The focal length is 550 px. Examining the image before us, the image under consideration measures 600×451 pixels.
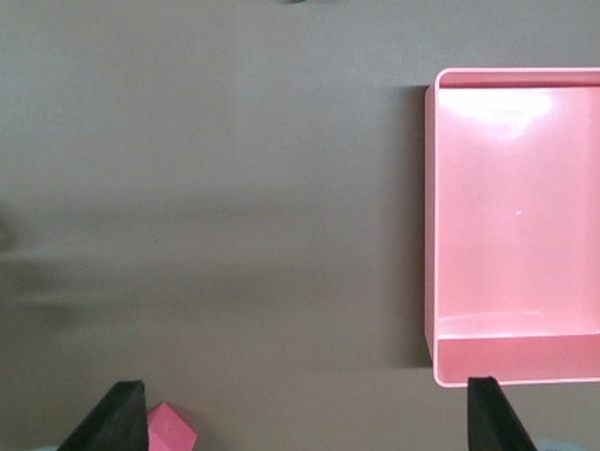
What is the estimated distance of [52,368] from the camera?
68.3cm

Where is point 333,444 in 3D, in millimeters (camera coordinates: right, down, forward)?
(43, 268, 687)

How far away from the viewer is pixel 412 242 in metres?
0.64

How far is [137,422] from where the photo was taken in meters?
0.15

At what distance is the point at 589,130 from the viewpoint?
23.74 inches

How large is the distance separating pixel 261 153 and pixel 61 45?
0.821ft

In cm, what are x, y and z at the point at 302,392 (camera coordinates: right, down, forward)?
(0.5, 20.0, 67.6)

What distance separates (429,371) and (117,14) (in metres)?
0.55

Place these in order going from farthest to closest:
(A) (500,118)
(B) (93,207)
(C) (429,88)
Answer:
(B) (93,207)
(A) (500,118)
(C) (429,88)

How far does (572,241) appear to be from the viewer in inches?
24.70

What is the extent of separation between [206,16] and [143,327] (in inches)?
14.41

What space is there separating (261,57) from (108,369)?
1.345 ft

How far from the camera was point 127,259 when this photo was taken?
65.4 centimetres

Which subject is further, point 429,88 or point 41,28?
point 41,28

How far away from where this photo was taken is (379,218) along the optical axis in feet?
2.08

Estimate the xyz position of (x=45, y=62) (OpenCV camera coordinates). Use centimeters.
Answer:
(-28.1, -18.1, 61.6)

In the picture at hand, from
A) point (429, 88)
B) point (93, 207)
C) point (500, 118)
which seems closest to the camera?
point (429, 88)

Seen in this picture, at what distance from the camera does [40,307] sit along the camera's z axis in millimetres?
669

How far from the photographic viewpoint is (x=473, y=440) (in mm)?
143

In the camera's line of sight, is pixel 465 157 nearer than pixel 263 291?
Yes

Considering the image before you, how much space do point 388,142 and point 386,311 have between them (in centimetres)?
20.1

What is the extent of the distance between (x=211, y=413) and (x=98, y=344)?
6.21 inches

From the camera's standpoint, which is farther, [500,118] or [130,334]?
[130,334]
